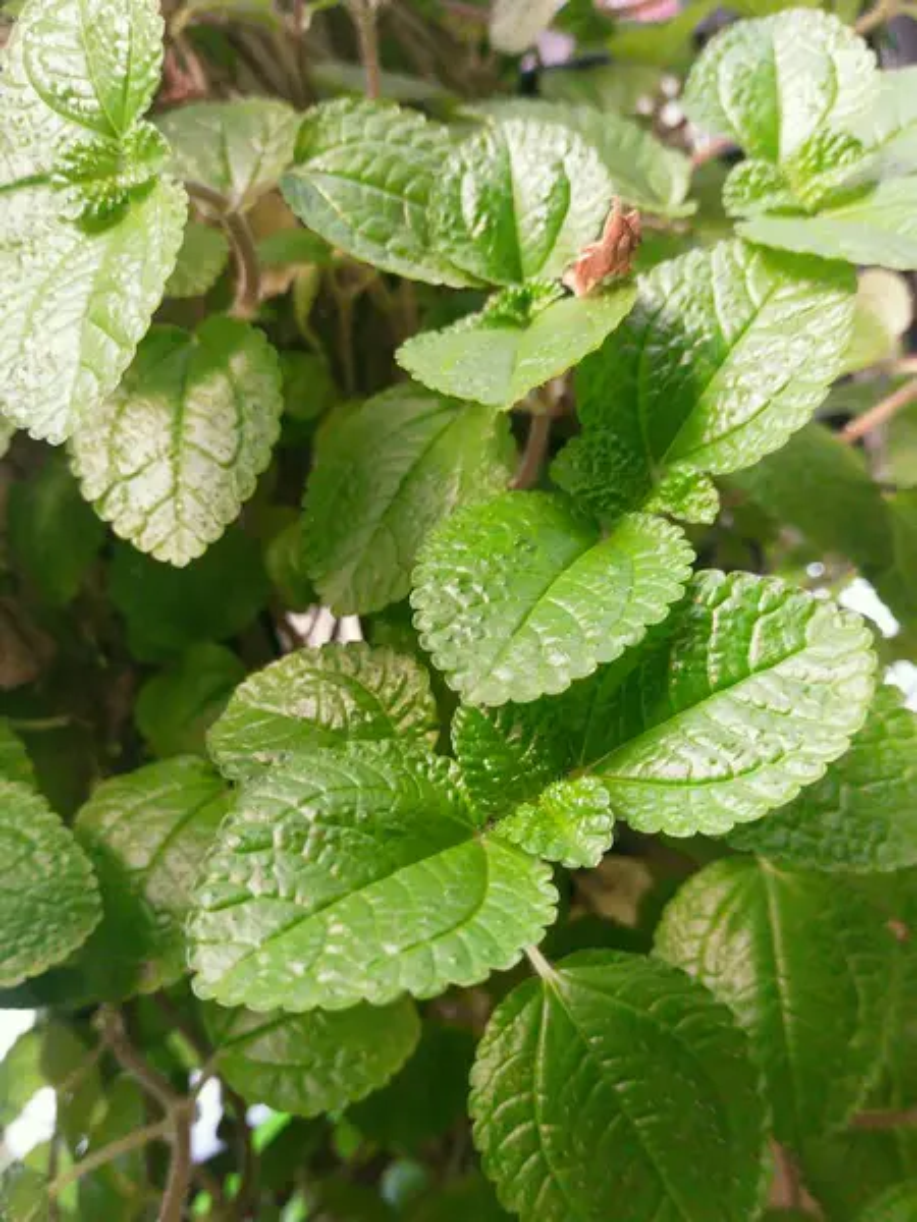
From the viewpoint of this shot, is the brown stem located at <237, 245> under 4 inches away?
no

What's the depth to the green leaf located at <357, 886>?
7.1 inches

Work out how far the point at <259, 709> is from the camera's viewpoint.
8.6 inches

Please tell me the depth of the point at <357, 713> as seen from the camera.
8.5 inches

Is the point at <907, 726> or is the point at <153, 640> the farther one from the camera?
the point at <153, 640>

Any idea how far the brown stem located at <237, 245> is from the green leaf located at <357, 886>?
4.1 inches

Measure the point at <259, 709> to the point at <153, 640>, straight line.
2.1 inches

